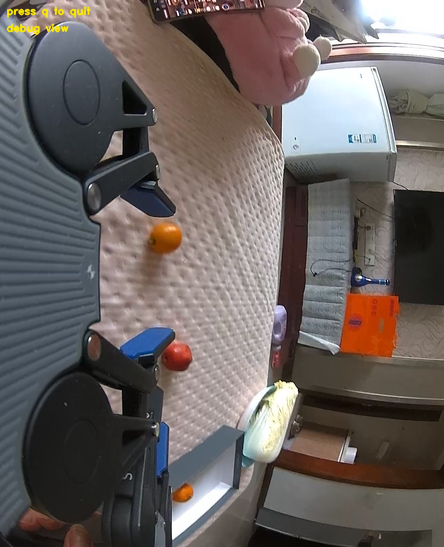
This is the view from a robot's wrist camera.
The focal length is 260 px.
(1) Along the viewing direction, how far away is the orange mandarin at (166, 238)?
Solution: 0.245 m
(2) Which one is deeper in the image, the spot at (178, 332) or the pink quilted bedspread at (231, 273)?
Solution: the pink quilted bedspread at (231, 273)
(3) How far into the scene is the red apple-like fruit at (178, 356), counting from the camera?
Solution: 0.266 m
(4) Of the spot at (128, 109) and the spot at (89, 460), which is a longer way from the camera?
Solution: the spot at (128, 109)
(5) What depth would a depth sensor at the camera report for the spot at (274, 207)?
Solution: 0.526 m
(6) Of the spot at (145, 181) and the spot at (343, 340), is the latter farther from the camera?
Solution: yes
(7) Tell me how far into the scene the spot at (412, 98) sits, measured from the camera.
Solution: 1.437 m
